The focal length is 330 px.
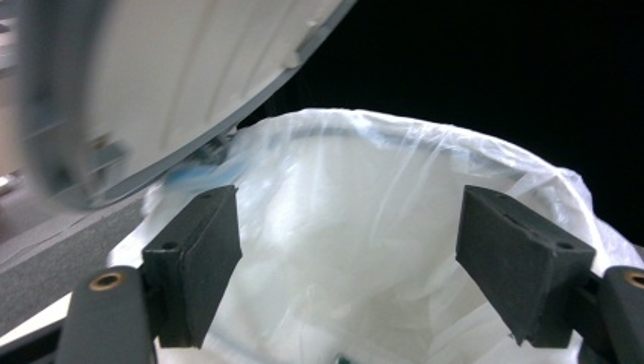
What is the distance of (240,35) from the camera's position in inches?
5.79

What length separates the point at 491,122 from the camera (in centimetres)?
45.6

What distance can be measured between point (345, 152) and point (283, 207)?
64 mm

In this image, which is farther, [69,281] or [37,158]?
[69,281]

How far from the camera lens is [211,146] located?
19.9 centimetres

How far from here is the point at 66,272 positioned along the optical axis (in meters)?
1.236

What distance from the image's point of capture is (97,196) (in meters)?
0.123

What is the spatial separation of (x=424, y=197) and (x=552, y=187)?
82 millimetres

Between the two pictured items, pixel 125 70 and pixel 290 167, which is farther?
pixel 290 167

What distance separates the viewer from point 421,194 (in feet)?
0.793

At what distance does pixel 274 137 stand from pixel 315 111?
0.126ft

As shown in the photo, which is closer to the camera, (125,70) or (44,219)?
(125,70)

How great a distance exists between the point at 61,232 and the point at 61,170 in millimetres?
1690

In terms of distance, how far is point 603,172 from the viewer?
424 mm

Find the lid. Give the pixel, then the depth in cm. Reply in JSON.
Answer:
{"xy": [189, 69], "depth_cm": 13.0}

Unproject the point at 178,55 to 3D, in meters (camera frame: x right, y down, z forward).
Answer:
(-0.051, -0.045, 0.116)

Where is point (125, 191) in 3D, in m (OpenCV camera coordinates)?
(-0.087, 0.004, 0.145)

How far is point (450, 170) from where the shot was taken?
226mm
